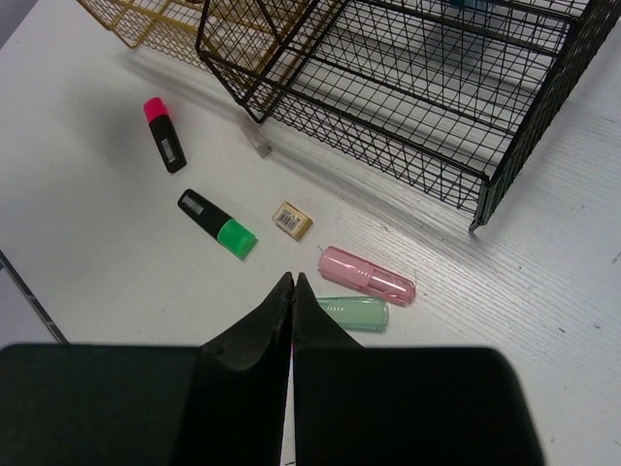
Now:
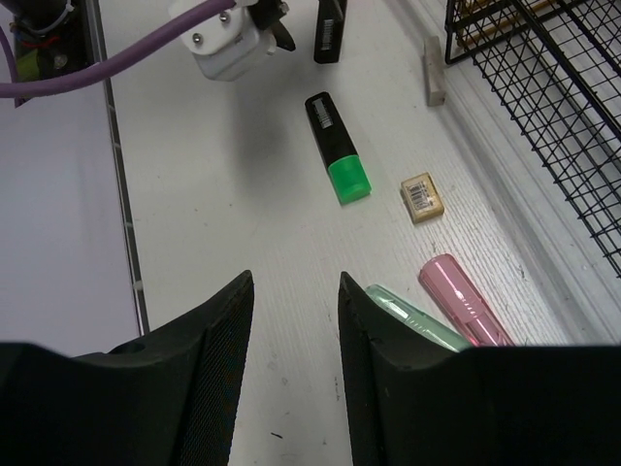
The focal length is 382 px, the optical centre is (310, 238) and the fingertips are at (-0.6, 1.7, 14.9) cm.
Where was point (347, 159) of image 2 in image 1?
[227, 225]
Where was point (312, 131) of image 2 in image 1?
[194, 220]
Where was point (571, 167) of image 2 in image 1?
[374, 147]
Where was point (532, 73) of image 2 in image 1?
[315, 109]
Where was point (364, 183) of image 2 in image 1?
[247, 234]
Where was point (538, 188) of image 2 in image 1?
[362, 167]
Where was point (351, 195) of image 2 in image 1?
[243, 248]
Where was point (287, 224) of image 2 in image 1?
[212, 298]
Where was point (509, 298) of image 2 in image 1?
[387, 250]
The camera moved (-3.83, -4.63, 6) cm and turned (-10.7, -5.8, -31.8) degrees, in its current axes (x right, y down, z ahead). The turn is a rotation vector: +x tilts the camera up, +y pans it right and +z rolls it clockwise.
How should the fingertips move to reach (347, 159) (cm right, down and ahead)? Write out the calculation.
Same point in image 1: (227, 225)
Lens distortion: small
With the camera's turn undone = (227, 225) rotated by (10.7, 5.8, 31.8) degrees = (302, 124)
Parallax in x = 302 - 347 = -45 px
Pixels from centre = 302 - 310 = -8 px
Depth = (focal length * move right - pixels from centre * move ahead) / parallax = (382 * (-3.83) - (-8) * 6) / (-45) = (-1463.06 - (-48)) / (-45) = -1415.06 / (-45) = 31.4 cm
Right of the camera = (x - centre x) * depth / focal length = (347 - 310) * 31.4 / 382 = 3.0 cm
Down from the camera = (y - centre y) * depth / focal length = (159 - 238) * 31.4 / 382 = -6.5 cm
From the fingertips = (right, down, depth) - fingertips = (3.0, -6.5, 31.4) - (-0.6, 1.7, 14.9) = (3.6, -8.2, 16.5) cm
Between the fingers? no
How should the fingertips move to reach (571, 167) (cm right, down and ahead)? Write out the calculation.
Same point in image 1: (374, 147)
Lens distortion: small
With the camera's turn undone = (374, 147) rotated by (10.7, 5.8, 31.8) degrees = (480, 131)
Parallax in x = 480 - 571 = -91 px
Pixels from centre = 480 - 310 = 170 px
Depth = (focal length * move right - pixels from centre * move ahead) / parallax = (382 * (-3.83) - 170 * 6) / (-91) = (-1463.06 - 1020) / (-91) = -2483.06 / (-91) = 27.3 cm
Right of the camera: about 18.9 cm
Down from the camera: about -5.2 cm
From the fingertips = (right, down, depth) - fingertips = (18.9, -5.2, 27.3) - (-0.6, 1.7, 14.9) = (19.5, -6.9, 12.4) cm
Between the fingers? no
